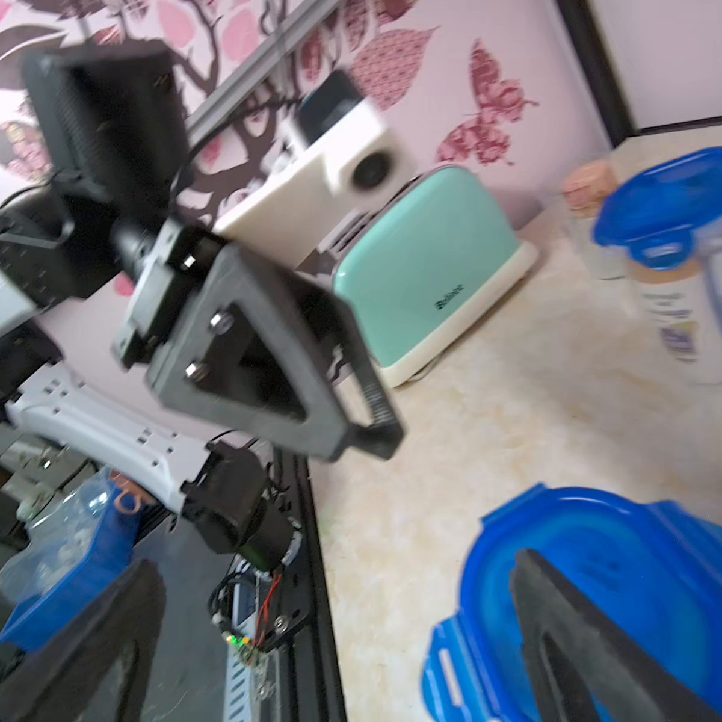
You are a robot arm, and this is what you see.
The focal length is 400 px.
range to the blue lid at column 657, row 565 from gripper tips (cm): 12
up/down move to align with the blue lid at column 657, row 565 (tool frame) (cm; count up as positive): -4
